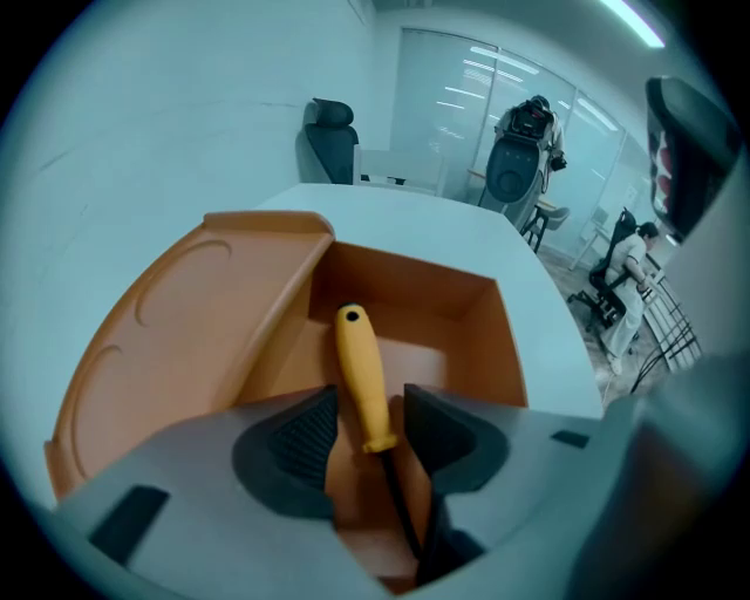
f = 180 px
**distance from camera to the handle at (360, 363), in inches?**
about 3.8 inches

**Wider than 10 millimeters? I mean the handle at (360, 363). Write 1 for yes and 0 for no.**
1

